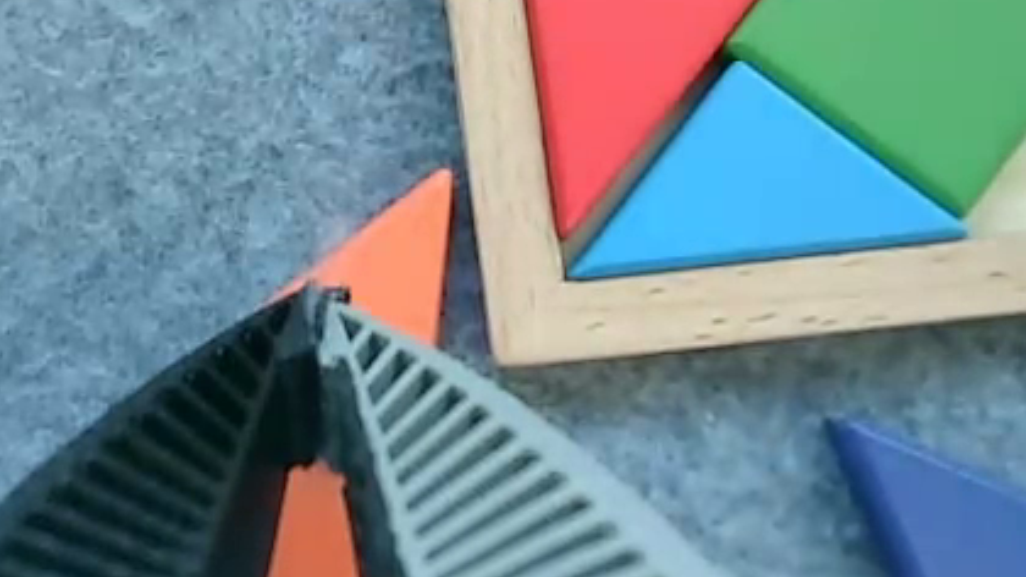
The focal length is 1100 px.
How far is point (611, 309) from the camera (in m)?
0.132
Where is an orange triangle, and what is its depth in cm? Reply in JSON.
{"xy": [389, 267], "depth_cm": 13.4}
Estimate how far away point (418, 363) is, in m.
0.108
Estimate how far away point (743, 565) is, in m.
0.134
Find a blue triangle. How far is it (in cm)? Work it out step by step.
Position in the image: (753, 182)
Edges: (748, 67), (768, 257)
Apparent span = √((768 - 748)² + (257 - 67)²) = 191 px
Physical span ≈ 2.3 cm
Depth = focal length × physical span / apparent span = 1100 × 2.3 / 191 = 13.2 cm
